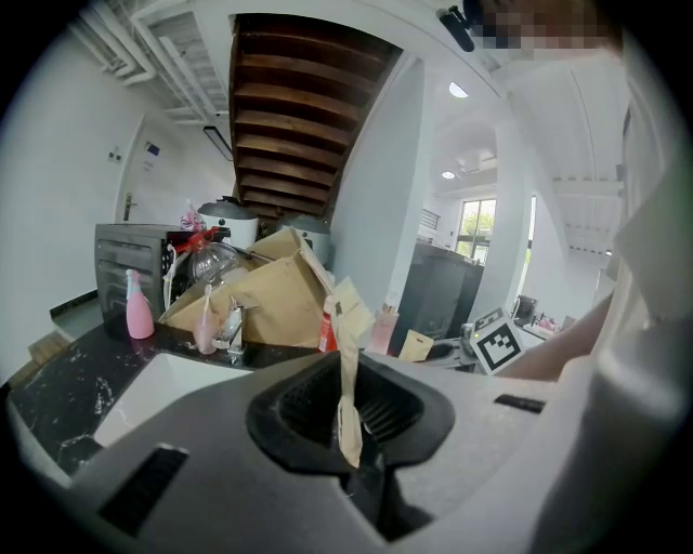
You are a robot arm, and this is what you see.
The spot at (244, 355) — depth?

403 mm.

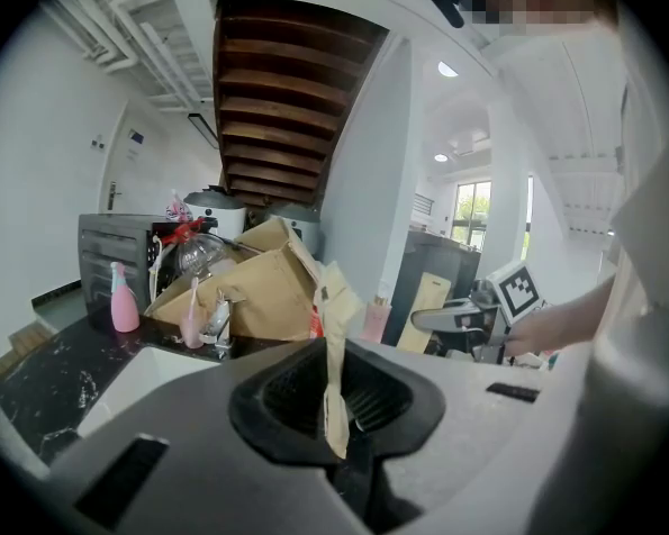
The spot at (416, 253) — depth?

957 mm.

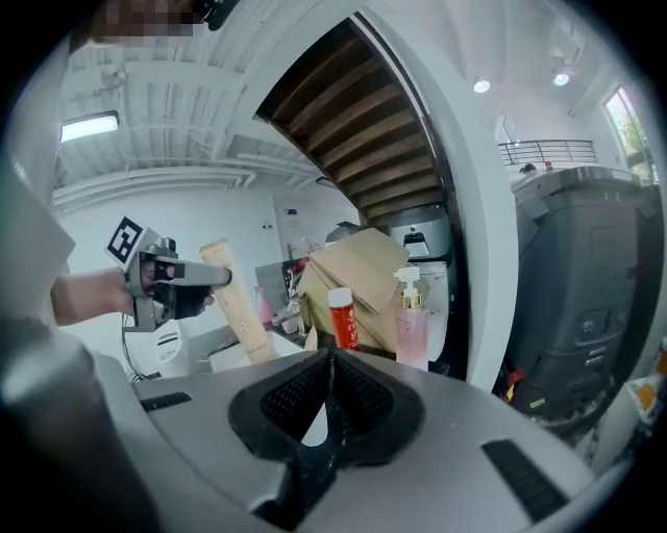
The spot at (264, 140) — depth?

1534 mm.

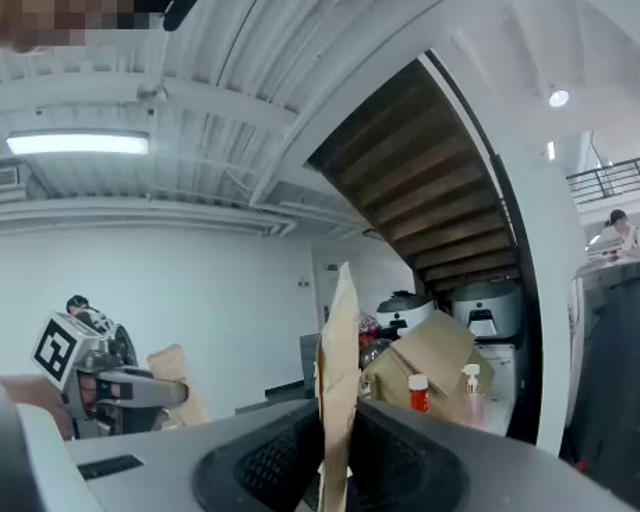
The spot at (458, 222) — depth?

1991 mm.

